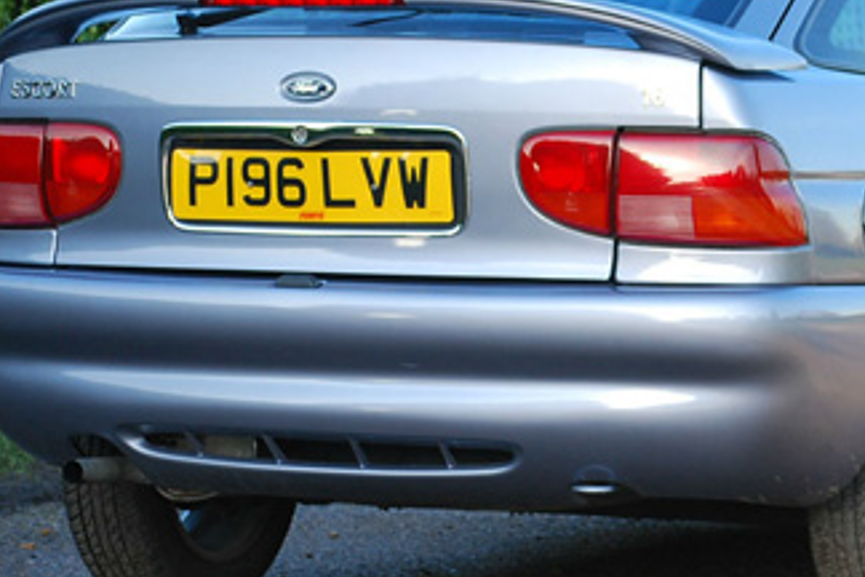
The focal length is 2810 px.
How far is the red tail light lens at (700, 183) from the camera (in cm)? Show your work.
Opposite edges: (615, 192), (797, 192)
True size ≈ 32.2 cm
Apparent size = 797 − 615 = 182 px
Depth = focal length × true size / apparent size = 2810 × 32.2 / 182 = 497.2 cm
